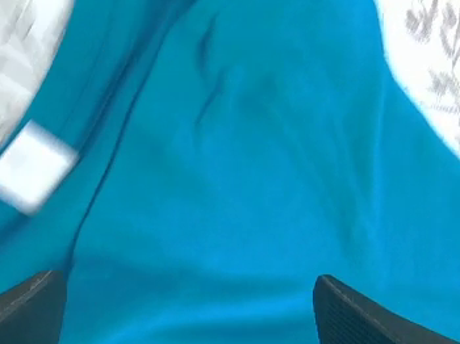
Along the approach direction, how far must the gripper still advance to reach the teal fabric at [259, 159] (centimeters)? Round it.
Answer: The axial distance from the jaws to the teal fabric at [259, 159] is 7 centimeters.
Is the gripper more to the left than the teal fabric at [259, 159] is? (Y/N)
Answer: Y.
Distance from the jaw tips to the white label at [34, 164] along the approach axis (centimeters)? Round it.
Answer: Projected onto the approach axis, the distance from the fingertips to the white label at [34, 164] comes to 5 centimeters.
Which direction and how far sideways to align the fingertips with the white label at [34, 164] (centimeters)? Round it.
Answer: Seen from the wrist camera, the white label at [34, 164] is offset from the fingertips by 5 centimeters left.
